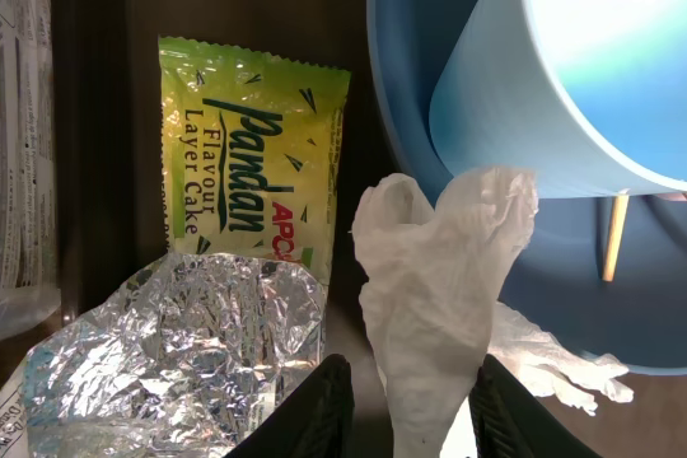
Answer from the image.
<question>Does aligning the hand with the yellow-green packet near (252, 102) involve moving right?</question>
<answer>No.</answer>
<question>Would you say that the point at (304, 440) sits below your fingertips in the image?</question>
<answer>Yes.</answer>
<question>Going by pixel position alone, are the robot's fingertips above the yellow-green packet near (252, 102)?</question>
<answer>No.</answer>
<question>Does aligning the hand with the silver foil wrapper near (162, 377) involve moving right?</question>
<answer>No.</answer>
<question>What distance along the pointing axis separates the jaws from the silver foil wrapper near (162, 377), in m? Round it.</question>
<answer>Approximately 0.02 m.</answer>
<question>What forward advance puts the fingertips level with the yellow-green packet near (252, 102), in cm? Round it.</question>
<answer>Estimated 6 cm.</answer>
